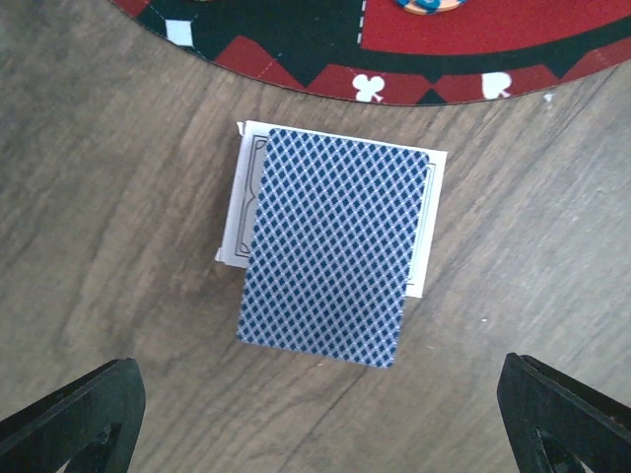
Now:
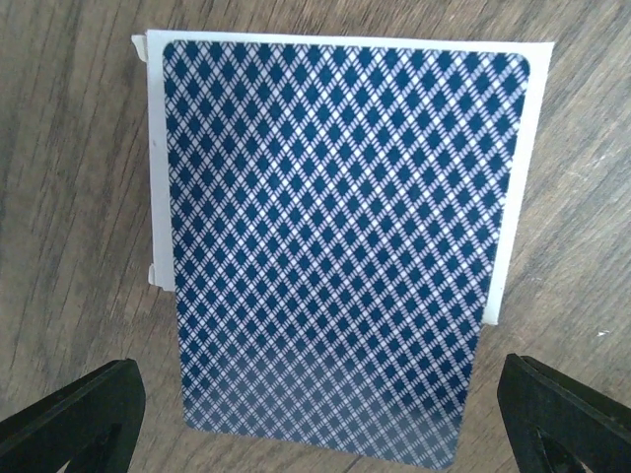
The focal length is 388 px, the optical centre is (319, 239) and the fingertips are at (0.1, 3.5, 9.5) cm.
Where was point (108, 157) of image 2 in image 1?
[195, 185]
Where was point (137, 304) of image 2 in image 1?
[192, 284]
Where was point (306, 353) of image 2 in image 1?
[313, 305]
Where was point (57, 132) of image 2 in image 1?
[165, 168]
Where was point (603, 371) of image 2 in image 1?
[486, 346]
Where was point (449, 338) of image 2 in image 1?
[389, 300]
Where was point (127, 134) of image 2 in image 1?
[210, 173]
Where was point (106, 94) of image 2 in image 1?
[203, 149]
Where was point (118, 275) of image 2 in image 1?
[183, 262]
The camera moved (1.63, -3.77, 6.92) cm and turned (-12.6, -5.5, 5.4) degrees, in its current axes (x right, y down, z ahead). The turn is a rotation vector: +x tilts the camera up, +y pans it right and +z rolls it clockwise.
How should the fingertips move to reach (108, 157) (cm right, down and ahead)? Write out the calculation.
Match in image 1: (195, 185)
Lens distortion: small
With the camera's turn undone = (195, 185) rotated by (12.6, 5.5, -5.4) degrees = (221, 107)
Disparity in x = 221 − 108 = 113 px
Pixels from centre = 221 − 319 = -98 px
Depth = (focal length × move right − pixels from centre × move ahead) / disparity = (388 × 1.63 − (-98) × 6.92) / 113 = (632.44 − (-678.16)) / 113 = 1310.6 / 113 = 11.6 cm
Right of the camera = (x − centre x) × depth / focal length = (108 − 319) × 11.6 / 388 = -6.3 cm
Down from the camera = (y − centre y) × depth / focal length = (157 − 239) × 11.6 / 388 = -2.5 cm
From the fingertips = (right, down, depth) − fingertips = (-6.3, -2.5, 11.6) − (0.1, 3.5, 9.5) = (-6.4, -6.0, 2.1) cm
Between the fingers? no
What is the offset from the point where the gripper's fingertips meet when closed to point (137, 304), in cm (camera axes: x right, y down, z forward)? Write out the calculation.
Match in image 1: (192, 284)
Lens distortion: small
With the camera's turn undone = (192, 284) rotated by (12.6, 5.5, -5.4) degrees = (233, 208)
Disparity in x = 233 − 137 = 96 px
Pixels from centre = 233 − 319 = -86 px
Depth = (focal length × move right − pixels from centre × move ahead) / disparity = (388 × 1.63 − (-86) × 6.92) / 96 = (632.44 − (-595.12)) / 96 = 1227.56 / 96 = 12.8 cm
Right of the camera = (x − centre x) × depth / focal length = (137 − 319) × 12.8 / 388 = -6.0 cm
Down from the camera = (y − centre y) × depth / focal length = (304 − 239) × 12.8 / 388 = 2.1 cm
From the fingertips = (right, down, depth) − fingertips = (-6.0, 2.1, 12.8) − (0.1, 3.5, 9.5) = (-6.1, -1.4, 3.3) cm
Between the fingers? no
